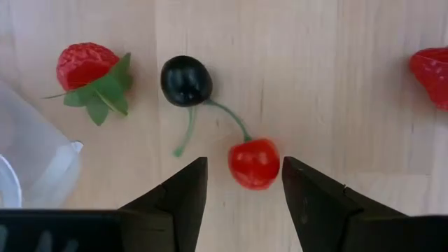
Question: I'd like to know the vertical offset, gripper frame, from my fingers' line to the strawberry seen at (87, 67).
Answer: Should be 0.046 metres up.

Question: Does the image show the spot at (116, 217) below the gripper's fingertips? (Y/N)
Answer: Y.

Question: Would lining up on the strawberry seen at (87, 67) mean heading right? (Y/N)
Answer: N

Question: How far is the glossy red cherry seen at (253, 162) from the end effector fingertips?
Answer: Something like 0.010 metres.

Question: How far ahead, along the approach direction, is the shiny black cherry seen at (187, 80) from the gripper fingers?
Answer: 0.007 metres in the pointing direction.

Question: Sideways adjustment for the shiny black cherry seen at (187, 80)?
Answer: Roughly 0.028 metres to the left for the shiny black cherry seen at (187, 80).

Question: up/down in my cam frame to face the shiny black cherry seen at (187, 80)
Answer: Move up in the image.

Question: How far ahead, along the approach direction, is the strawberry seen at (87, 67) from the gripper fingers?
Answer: 0.011 metres more.

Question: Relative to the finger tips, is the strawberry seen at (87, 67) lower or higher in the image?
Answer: In the image, the strawberry seen at (87, 67) appears higher than the finger tips.

